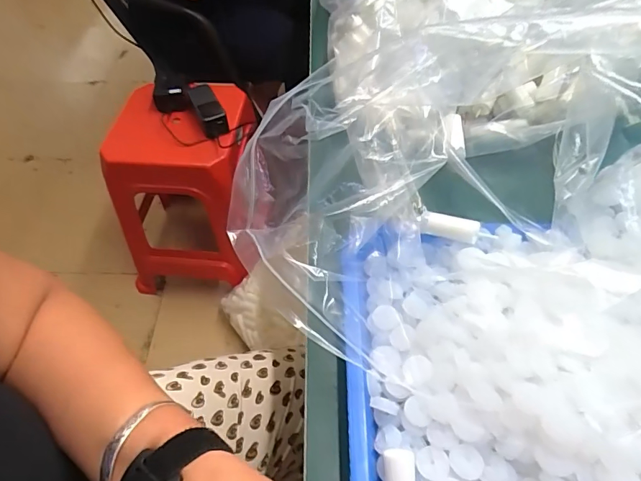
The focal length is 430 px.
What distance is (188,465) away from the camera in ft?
0.730

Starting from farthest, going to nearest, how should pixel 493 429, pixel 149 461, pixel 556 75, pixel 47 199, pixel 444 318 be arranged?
pixel 47 199
pixel 556 75
pixel 444 318
pixel 493 429
pixel 149 461

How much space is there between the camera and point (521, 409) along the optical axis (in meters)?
0.284

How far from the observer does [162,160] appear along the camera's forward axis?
917mm

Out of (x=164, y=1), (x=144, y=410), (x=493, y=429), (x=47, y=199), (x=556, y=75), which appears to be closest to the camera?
(x=144, y=410)

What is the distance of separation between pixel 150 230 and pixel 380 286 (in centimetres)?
128.3

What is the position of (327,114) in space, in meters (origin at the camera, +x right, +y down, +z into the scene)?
(0.005, -0.093, 0.321)

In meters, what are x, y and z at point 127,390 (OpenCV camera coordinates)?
(-0.122, 0.094, 0.264)

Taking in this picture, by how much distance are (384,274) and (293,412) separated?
27.5 cm

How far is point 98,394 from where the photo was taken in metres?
0.259

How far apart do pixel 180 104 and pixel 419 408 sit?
0.897 meters

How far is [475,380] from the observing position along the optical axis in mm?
305

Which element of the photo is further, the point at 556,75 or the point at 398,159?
the point at 556,75

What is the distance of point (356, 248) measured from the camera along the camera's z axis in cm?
37.7

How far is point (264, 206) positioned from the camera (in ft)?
1.234

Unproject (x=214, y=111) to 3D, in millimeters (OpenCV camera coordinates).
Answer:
(-235, -287, 944)

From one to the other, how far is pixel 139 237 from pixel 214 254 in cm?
19.7

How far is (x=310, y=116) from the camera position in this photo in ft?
1.075

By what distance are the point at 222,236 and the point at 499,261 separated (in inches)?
31.22

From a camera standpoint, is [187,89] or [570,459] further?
[187,89]

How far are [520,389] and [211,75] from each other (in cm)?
119.4

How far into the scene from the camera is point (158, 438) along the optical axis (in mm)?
239

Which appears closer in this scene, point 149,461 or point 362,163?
point 149,461
